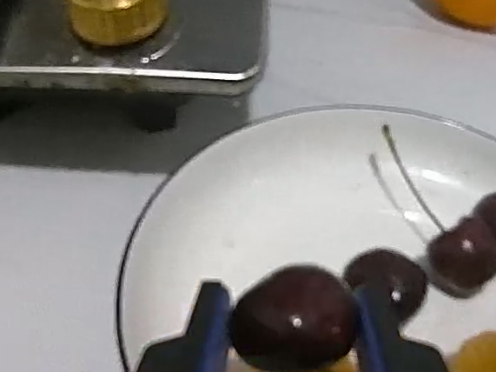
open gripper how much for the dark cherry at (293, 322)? 2.8 cm
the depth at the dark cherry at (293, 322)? 10.4 cm
